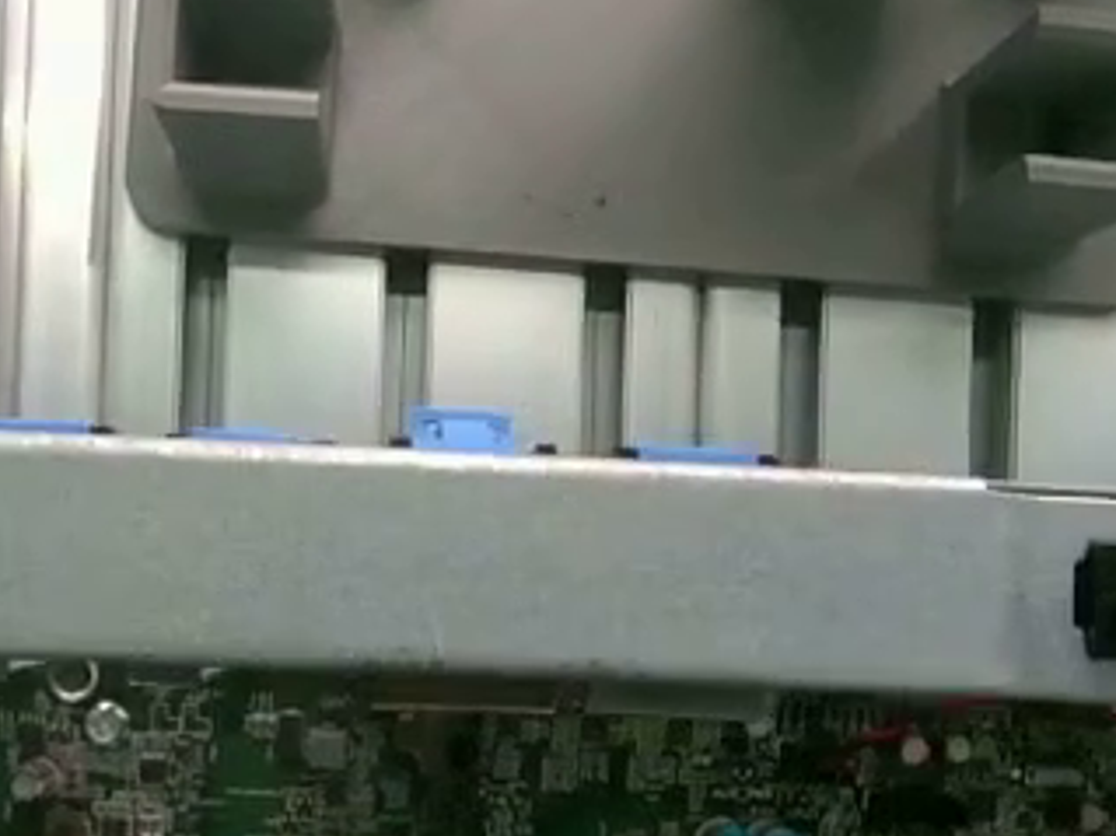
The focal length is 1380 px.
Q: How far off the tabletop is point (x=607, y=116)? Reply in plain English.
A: It's 0 millimetres up.
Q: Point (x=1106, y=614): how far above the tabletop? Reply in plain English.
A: It's 170 millimetres up.
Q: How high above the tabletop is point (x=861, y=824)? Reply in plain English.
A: It's 21 millimetres up.
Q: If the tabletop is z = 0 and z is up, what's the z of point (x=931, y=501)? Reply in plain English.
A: It's 170 millimetres up.
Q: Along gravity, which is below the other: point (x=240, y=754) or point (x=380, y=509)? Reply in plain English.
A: Point (x=240, y=754) is lower.
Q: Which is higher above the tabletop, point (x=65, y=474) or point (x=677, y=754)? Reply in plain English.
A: It's point (x=65, y=474).
